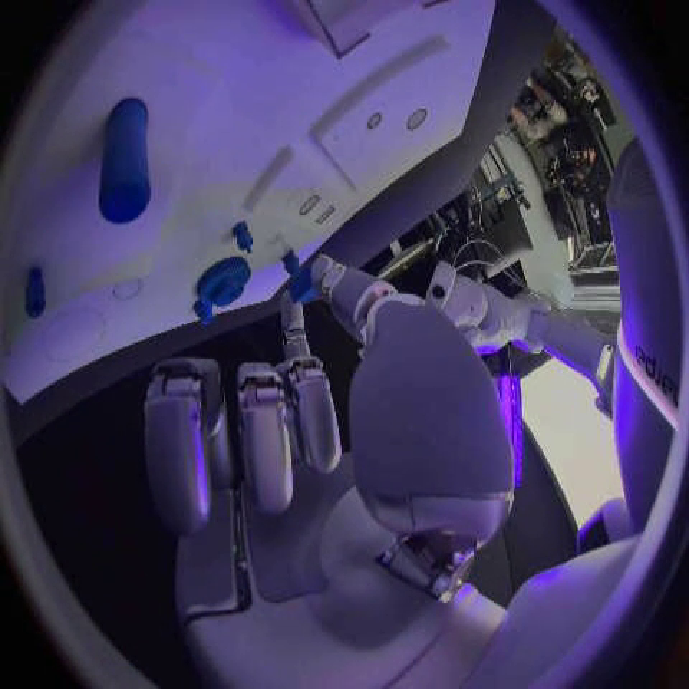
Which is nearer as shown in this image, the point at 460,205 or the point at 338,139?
the point at 338,139

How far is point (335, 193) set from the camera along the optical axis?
17.8cm

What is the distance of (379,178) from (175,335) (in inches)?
12.69

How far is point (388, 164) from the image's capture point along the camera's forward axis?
0.173 m

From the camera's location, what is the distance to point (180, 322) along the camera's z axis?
0.621ft

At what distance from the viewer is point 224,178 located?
0.092 metres

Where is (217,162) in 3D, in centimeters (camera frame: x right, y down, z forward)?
(-7.1, -8.4, 7.9)

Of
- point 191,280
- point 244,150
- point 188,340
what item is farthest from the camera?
point 188,340

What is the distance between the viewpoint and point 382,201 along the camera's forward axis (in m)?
0.277

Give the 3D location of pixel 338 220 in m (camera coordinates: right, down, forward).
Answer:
(-0.003, -0.136, 0.243)

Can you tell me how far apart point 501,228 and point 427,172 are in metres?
1.326

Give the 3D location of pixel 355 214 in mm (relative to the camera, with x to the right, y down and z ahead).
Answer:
(23, -160, 271)

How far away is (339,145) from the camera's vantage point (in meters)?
0.115

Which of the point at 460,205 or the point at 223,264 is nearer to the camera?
the point at 223,264

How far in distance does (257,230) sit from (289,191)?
48 mm

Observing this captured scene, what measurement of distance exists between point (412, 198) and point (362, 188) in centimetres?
20.3

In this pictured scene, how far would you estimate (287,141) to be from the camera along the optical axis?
0.097m

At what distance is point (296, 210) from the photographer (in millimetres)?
163

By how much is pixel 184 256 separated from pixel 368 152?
0.172m

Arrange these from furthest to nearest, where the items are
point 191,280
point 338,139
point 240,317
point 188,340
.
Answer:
point 240,317
point 188,340
point 191,280
point 338,139

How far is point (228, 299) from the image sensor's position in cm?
19.5

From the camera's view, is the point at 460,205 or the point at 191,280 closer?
the point at 191,280

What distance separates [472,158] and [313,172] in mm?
373
